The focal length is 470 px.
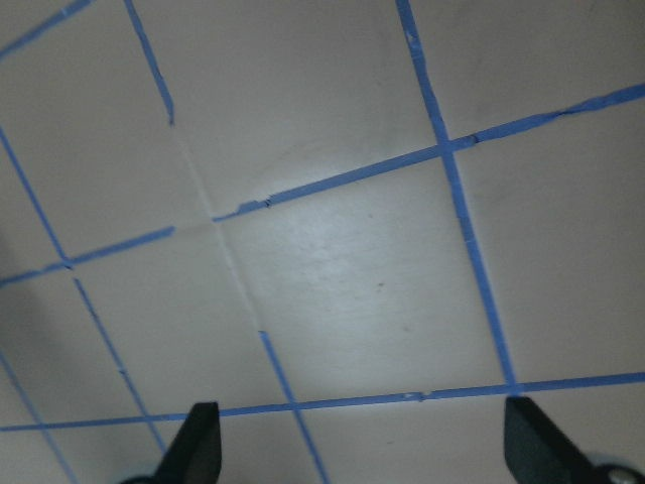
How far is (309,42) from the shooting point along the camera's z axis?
1.323 feet

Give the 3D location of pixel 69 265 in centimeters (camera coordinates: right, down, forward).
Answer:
(-32.8, 3.0, 60.0)

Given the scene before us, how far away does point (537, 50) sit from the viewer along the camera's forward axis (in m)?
0.350

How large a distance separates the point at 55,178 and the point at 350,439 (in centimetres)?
46.2

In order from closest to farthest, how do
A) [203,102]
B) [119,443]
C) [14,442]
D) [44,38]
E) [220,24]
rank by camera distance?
1. [220,24]
2. [203,102]
3. [44,38]
4. [119,443]
5. [14,442]

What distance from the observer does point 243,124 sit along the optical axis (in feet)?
1.477

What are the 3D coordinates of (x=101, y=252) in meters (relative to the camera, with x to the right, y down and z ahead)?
(-0.273, 0.013, 0.573)

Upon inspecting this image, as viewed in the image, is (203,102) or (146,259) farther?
(146,259)

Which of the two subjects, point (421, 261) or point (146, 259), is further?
point (146, 259)

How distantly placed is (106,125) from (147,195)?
84mm

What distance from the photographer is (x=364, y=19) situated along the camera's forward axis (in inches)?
15.06

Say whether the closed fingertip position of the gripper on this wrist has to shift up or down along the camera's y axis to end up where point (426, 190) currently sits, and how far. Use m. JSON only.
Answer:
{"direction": "up", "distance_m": 0.104}

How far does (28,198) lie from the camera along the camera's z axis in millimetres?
582

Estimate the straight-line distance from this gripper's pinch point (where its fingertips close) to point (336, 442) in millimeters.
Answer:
431

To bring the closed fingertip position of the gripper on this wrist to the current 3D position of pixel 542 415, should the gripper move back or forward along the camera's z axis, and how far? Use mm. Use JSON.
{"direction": "back", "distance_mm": 30}

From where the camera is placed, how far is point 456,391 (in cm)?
47.5

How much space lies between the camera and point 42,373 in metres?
0.702

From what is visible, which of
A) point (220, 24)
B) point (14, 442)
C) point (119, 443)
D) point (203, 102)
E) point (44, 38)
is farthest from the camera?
point (14, 442)

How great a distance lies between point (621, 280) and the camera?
387 millimetres

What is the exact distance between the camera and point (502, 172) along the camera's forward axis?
388 mm

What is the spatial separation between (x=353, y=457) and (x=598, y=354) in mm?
294

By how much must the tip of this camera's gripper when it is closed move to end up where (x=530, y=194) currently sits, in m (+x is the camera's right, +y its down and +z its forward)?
(0.158, -0.097, 0.226)

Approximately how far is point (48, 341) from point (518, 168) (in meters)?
0.654

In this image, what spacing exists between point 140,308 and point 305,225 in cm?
26.0

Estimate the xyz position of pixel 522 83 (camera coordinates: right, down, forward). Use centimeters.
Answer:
(15.3, -12.3, 36.1)

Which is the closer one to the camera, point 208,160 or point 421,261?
point 421,261

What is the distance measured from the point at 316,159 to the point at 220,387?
32.2 centimetres
